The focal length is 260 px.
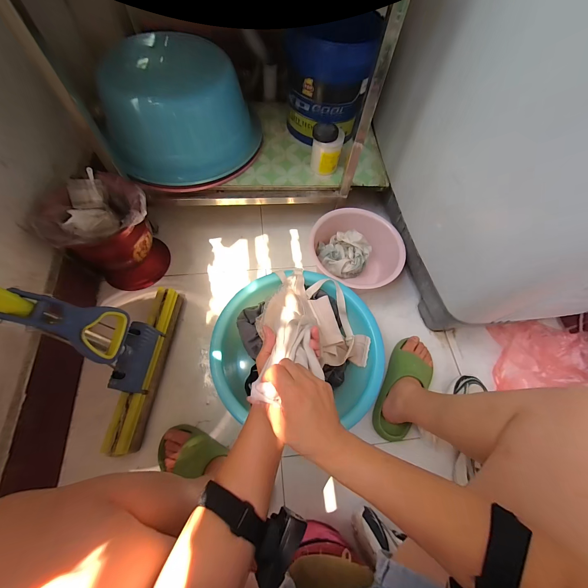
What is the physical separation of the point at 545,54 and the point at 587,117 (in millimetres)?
107

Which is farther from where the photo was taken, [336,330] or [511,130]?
[336,330]

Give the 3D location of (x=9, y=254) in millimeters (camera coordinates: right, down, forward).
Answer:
(-579, -81, 537)

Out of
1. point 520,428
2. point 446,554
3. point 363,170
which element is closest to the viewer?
point 446,554

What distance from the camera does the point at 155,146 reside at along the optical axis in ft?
2.20

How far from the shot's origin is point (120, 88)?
0.61 m

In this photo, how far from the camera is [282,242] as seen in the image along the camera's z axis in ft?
2.86

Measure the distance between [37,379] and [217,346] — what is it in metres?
0.37

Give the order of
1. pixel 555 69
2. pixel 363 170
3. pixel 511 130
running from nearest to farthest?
pixel 555 69 → pixel 511 130 → pixel 363 170

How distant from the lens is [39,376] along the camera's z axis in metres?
0.55

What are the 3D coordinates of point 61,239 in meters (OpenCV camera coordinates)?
(-0.538, -0.125, 0.610)

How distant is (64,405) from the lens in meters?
0.61

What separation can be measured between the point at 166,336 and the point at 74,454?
12.91 inches

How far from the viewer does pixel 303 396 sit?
0.30 metres

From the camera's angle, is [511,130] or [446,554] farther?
[511,130]

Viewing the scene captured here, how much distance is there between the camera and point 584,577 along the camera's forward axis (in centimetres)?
18.6

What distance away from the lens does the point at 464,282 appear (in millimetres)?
584

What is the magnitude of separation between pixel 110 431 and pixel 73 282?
1.267 ft

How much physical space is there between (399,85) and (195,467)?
104.2 centimetres

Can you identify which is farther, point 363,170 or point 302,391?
point 363,170

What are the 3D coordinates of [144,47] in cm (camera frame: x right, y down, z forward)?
(-37.5, -62.0, 66.3)

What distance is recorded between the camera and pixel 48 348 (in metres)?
0.57

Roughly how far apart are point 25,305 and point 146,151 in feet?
1.65
